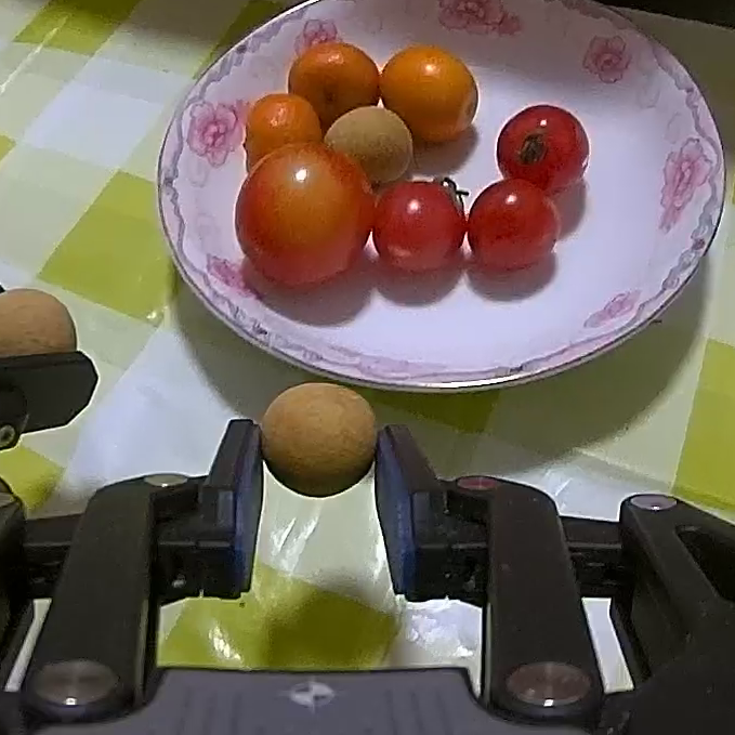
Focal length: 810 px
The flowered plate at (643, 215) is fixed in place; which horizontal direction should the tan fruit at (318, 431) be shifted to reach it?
Right.
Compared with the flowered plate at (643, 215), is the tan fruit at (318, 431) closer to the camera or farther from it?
Closer.
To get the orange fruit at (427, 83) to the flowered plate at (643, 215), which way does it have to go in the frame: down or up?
Down.
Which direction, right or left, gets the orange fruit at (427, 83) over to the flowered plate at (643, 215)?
Right.
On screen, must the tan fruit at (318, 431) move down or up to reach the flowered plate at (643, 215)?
Up.
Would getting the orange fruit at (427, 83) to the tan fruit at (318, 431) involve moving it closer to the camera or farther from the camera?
Closer.
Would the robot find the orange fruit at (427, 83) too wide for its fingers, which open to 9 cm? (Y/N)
N.
